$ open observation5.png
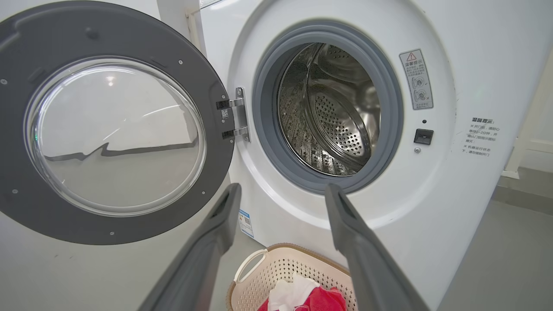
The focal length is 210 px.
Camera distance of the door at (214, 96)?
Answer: 0.489 m
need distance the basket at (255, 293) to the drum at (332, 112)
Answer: 0.588 m
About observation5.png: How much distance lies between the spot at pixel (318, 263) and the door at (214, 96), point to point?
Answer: 0.470 m
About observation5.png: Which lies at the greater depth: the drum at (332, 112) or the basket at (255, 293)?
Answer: The drum
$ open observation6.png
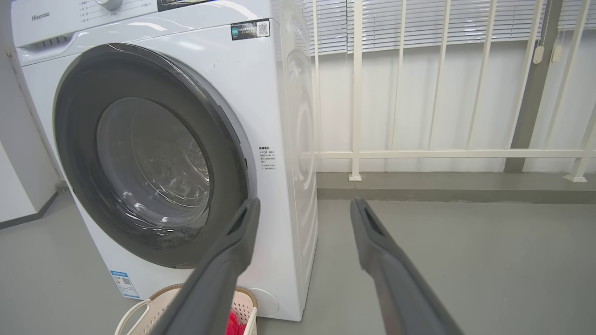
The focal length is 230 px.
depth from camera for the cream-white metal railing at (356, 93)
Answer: 1.147 m
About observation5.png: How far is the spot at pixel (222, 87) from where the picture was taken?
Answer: 0.501 m
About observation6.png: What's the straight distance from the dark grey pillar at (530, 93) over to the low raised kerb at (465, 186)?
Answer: 0.516 m
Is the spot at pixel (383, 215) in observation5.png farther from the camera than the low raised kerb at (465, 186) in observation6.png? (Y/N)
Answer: N
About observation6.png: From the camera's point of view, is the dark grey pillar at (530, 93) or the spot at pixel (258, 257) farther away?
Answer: The dark grey pillar at (530, 93)
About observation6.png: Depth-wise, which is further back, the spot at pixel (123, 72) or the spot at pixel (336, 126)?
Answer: The spot at pixel (336, 126)
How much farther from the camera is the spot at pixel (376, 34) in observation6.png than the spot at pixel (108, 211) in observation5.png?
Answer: 0.683 m
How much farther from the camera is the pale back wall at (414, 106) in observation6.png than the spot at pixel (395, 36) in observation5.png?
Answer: 0.909 m
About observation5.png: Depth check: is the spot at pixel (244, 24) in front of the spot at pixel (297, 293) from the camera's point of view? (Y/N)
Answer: Y
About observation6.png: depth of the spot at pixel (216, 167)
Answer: 0.436 m
